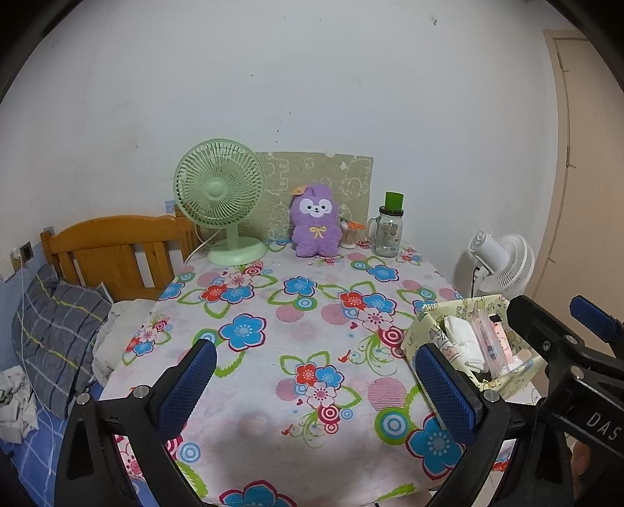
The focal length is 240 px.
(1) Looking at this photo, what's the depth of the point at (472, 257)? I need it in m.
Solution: The depth is 0.888 m.
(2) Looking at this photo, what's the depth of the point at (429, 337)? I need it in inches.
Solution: Somewhere near 10.9 in.
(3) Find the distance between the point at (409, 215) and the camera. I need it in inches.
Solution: 30.8 in from the camera.
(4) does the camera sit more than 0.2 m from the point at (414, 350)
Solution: yes
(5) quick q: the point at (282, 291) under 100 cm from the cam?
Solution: yes
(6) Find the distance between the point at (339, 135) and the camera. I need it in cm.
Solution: I'd estimate 64.2 cm.
